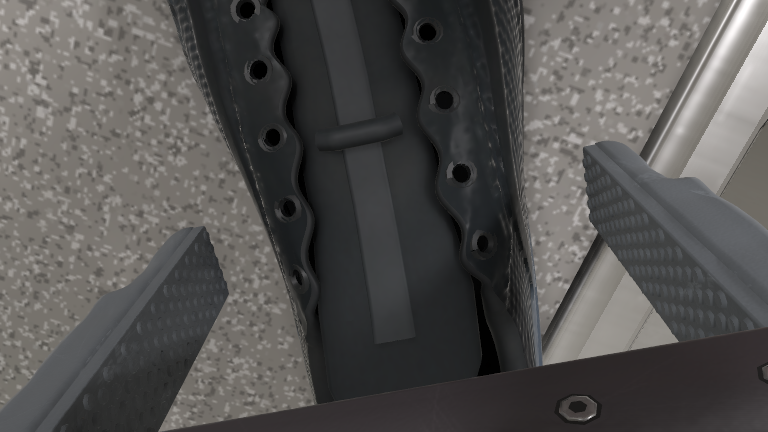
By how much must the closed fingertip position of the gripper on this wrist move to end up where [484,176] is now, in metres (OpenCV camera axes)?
(0.024, -0.013, -0.016)

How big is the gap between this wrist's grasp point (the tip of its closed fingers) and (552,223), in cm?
10.0

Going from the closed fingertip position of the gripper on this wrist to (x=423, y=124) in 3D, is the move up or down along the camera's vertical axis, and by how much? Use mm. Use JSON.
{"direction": "up", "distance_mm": 27}

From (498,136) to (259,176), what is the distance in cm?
6.8

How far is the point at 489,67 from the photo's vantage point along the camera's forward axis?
172 mm

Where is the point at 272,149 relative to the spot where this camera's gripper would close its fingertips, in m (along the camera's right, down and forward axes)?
(-0.034, -0.021, -0.013)

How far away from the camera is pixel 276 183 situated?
0.173 metres

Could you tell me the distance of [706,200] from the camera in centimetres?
12.7

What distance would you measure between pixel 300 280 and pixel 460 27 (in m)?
0.082

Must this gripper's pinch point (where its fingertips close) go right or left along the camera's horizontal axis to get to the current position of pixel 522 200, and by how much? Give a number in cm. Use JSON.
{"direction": "right", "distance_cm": 3.9}

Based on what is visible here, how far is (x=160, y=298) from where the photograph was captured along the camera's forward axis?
0.495 feet

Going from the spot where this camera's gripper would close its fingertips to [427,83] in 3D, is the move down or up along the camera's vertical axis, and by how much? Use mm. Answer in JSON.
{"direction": "up", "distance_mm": 37}

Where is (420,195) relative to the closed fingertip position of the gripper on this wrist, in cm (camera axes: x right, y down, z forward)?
(0.6, -0.8, -1.5)

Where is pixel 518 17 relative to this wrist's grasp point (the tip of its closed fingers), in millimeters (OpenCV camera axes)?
(37, -63, 6)

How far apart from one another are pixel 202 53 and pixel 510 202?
9.8 centimetres

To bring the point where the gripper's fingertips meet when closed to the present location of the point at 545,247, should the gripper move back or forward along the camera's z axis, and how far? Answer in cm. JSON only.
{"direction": "forward", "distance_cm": 7.9}

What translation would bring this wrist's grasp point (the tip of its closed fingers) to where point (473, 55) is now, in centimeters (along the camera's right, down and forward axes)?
(2.1, -4.6, -1.5)

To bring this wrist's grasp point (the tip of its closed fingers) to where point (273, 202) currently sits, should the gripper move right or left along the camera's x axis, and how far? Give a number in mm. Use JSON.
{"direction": "left", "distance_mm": 34}

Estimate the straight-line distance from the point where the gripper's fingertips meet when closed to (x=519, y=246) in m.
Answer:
0.037

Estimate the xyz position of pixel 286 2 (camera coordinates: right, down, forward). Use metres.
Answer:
(-0.027, -0.059, 0.174)
